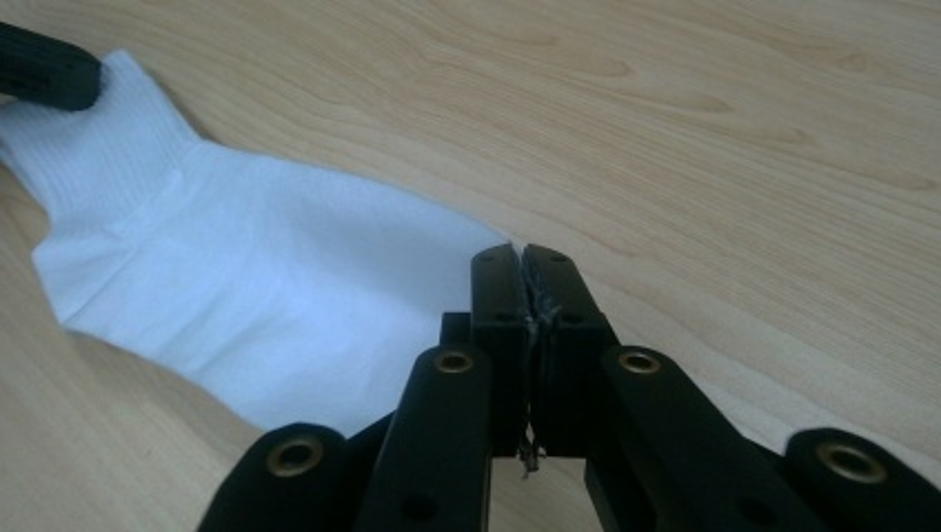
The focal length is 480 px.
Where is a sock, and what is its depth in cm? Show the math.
Position in the image: (265, 271)
Edges: (161, 365), (262, 155)
Size in pixels = √((262 - 161)² + (365 - 155)²) = 233 px
Real size ≈ 9.1 cm
Distance from the camera = focal length × real size / size in pixels = 480 × 9.1 / 233 = 18.7 cm
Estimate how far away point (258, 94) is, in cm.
24.8
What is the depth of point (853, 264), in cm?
18.3
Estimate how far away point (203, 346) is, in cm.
17.7
